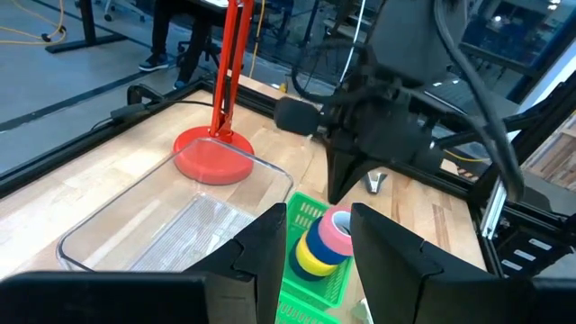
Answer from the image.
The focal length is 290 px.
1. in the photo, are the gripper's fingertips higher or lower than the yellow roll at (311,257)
higher
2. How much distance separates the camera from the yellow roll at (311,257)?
roughly 0.383 m
